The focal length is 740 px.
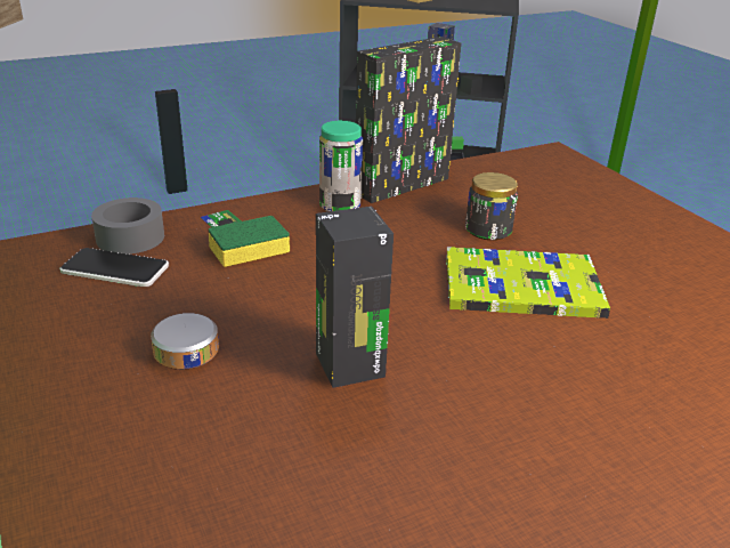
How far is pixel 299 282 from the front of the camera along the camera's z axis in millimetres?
1144

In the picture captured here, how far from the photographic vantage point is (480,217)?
49.50 inches

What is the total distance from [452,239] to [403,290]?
0.19 metres

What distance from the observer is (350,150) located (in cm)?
128.2

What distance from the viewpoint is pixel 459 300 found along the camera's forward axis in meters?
1.09

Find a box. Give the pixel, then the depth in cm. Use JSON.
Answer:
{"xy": [353, 295], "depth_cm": 87.0}

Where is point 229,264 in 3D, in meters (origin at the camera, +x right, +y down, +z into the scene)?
(-0.214, -0.015, 1.176)

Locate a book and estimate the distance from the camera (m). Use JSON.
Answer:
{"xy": [525, 282], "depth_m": 1.132}

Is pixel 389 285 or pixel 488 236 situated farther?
pixel 488 236

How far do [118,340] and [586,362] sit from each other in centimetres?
63.0

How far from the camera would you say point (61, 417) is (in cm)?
87.4

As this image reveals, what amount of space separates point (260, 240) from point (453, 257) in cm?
30.9

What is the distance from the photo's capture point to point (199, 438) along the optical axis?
851 millimetres

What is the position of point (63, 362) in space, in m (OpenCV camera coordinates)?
(-0.390, 0.114, 0.961)

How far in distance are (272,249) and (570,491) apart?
2.004 ft

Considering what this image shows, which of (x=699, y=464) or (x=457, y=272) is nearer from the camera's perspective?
(x=699, y=464)

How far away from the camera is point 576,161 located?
1593mm

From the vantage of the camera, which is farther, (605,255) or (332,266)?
(605,255)

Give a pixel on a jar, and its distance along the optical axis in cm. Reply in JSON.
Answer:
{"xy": [492, 206], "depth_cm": 123.9}

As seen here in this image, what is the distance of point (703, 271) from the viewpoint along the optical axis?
47.69 inches
